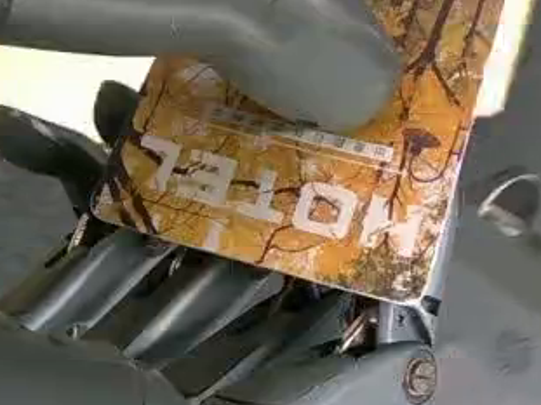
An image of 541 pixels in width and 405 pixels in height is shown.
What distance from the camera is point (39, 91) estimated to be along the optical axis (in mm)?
382

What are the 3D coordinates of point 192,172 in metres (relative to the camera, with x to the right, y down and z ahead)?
(-0.012, -0.005, 0.121)

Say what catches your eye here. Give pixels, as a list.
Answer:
- orange card (439, 35)

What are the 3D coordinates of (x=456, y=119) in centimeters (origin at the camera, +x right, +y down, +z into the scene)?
(2.9, -1.3, 11.3)

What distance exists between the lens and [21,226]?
3.920ft

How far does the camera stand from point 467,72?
11.5 cm

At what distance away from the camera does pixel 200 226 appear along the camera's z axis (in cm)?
11.9

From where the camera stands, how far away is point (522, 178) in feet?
6.929

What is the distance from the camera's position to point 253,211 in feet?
0.384

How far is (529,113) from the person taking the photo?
6.665 ft

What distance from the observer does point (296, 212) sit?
11.5cm
